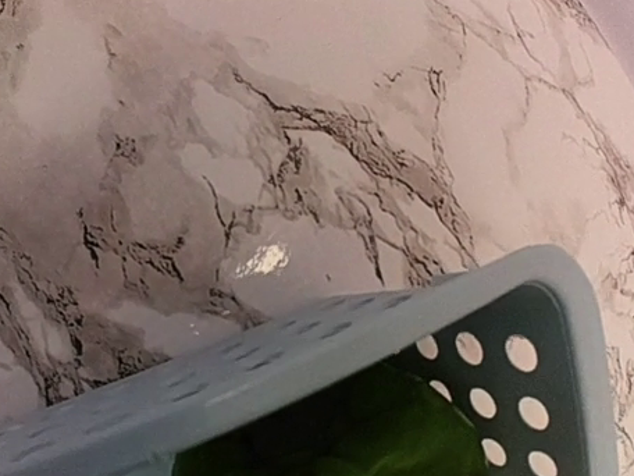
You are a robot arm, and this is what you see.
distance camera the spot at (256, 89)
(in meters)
0.146 meters

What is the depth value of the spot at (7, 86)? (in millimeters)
115 millimeters

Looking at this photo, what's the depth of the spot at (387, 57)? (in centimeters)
16.8 centimeters

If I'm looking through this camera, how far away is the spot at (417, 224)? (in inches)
6.5 inches

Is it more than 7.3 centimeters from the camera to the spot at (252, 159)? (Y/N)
Y

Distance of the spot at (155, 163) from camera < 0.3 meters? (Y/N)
Y

